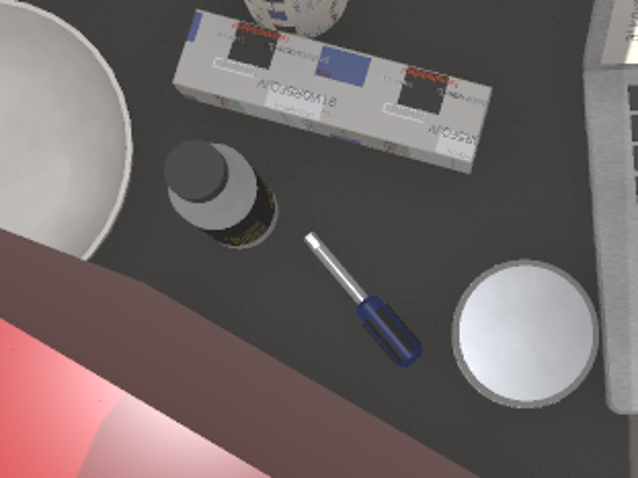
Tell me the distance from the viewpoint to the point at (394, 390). Approximately 72.7 centimetres.
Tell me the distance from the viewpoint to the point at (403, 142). Approximately 70.9 centimetres.
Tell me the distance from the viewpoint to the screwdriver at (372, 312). Approximately 71.6 centimetres.
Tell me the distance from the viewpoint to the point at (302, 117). Approximately 71.8 centimetres.
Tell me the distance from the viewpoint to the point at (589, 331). Approximately 68.5 centimetres.
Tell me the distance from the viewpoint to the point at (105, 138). Approximately 74.3 centimetres.
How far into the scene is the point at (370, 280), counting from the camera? Close to 73.7 centimetres.
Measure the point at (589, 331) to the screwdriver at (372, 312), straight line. It's about 12.7 centimetres.
